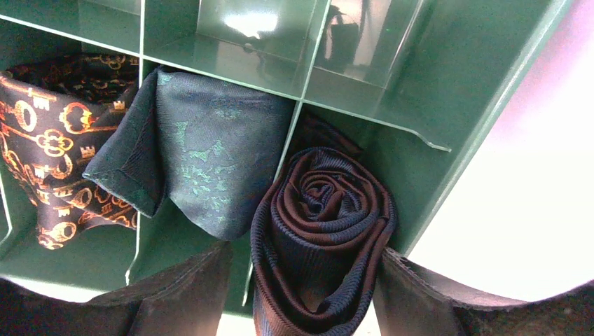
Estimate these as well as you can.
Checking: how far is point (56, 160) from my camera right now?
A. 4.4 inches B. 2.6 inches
A
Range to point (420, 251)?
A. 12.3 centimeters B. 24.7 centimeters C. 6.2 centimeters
B
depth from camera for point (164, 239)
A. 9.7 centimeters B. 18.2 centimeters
B
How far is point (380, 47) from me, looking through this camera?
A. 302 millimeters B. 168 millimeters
B
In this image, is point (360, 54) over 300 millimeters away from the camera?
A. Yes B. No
B
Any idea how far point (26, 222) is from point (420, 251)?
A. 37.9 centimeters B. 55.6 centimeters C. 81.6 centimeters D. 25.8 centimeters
D
